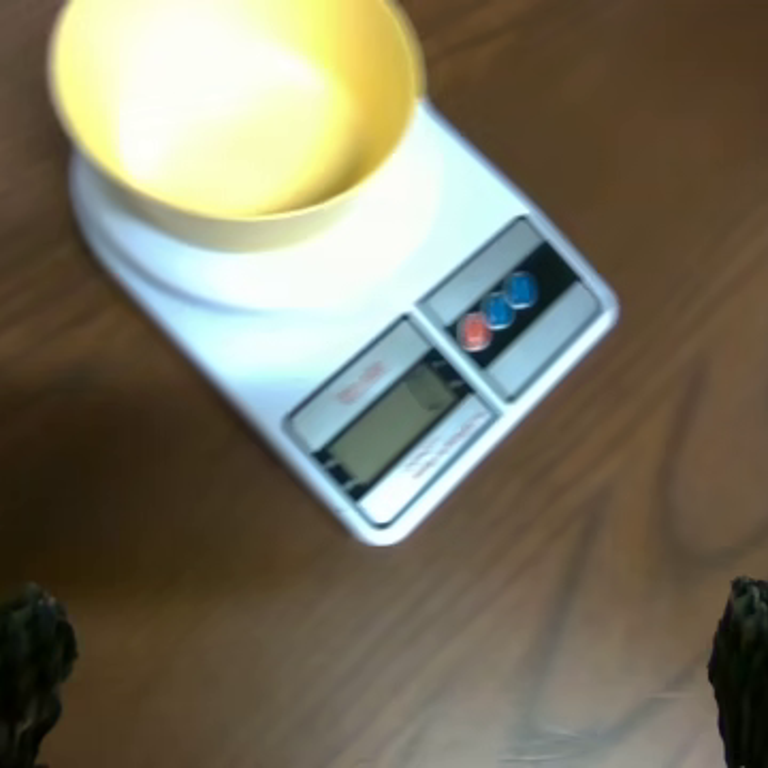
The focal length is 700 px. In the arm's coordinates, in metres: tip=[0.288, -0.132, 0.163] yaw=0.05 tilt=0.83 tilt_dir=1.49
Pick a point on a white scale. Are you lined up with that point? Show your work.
White scale: at (385, 338)
Spot straight below the gripper: (322, 642)
Error right in the image ≈ 0.018 m
Error up in the image ≈ 0.111 m
Image right, in the arm's axes = (cos(yaw), sin(yaw)) = (cos(0.05), sin(0.05)) = (0.999, 0.050)
Image up, in the arm's axes = (-sin(yaw), cos(yaw)) = (-0.050, 0.999)
Move = error right × image right + error up × image up = 0.018 × (0.999, 0.050) + 0.111 × (-0.050, 0.999) = (0.012, 0.112) m
New position = tip + move = (0.288, -0.132) + (0.012, 0.112) = (0.300, -0.020) m
Length of the move = √(0.012² + 0.112²) = 0.113 m
Lined up (within 0.02 m)? 0.113 ≥ 0.02, so no
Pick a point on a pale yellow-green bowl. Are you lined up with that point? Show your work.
Pale yellow-green bowl: at (233, 99)
Spot straight below the gripper: (322, 642)
Error right in the image ≈ -0.048 m
Error up in the image ≈ 0.199 m
Image right, in the arm's axes = (cos(yaw), sin(yaw)) = (cos(0.05), sin(0.05)) = (0.999, 0.050)
Image up, in the arm's axes = (-sin(yaw), cos(yaw)) = (-0.050, 0.999)
Move = error right × image right + error up × image up = -0.048 × (0.999, 0.050) + 0.199 × (-0.050, 0.999) = (-0.058, 0.196) m
New position = tip + move = (0.288, -0.132) + (-0.058, 0.196) = (0.230, 0.064) m
Length of the move = √((-0.058)² + 0.196²) = 0.204 m
Lined up (within 0.02 m)? 0.204 ≥ 0.02, so no
